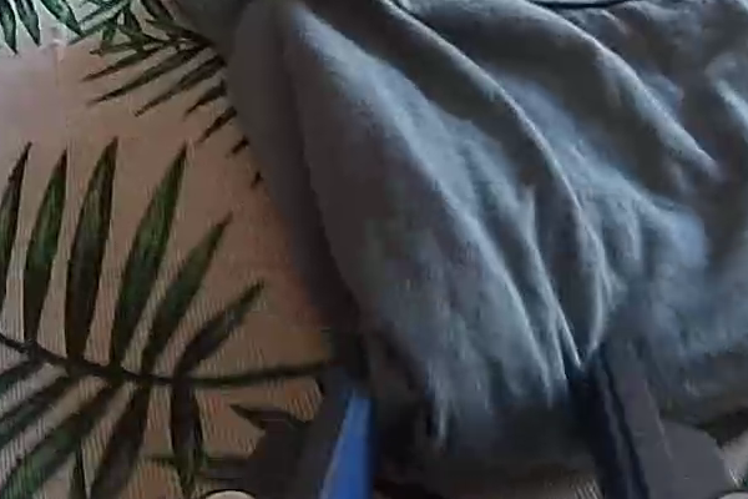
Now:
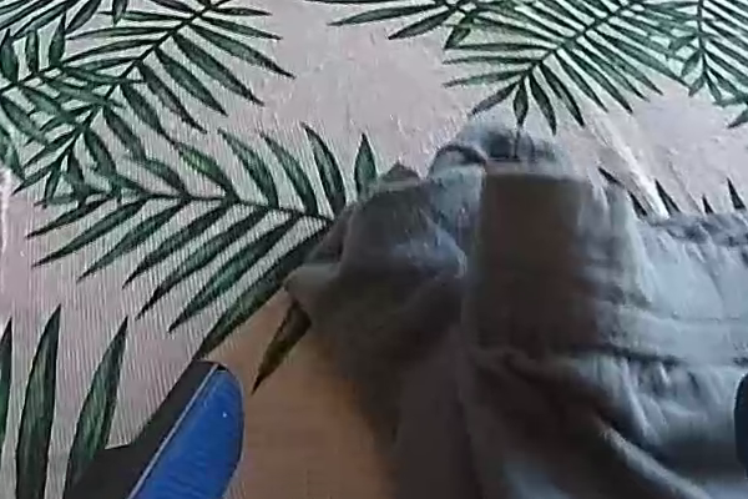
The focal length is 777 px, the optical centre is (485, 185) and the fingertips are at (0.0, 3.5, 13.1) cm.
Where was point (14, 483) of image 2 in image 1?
[63, 296]
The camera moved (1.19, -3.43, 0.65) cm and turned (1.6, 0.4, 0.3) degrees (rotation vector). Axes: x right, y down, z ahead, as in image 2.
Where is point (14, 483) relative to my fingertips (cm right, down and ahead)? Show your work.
Same point in image 1: (63, 296)
Lens distortion: too large to triangulate
Depth by eye ≈ 12.8 cm
Right of the camera ≈ -9.6 cm
Down from the camera ≈ 6.1 cm
From the fingertips = (right, down, depth) − fingertips = (-9.6, 6.1, 12.8) − (0.0, 3.5, 13.1) = (-9.6, 2.6, -0.3) cm
Between the fingers? no
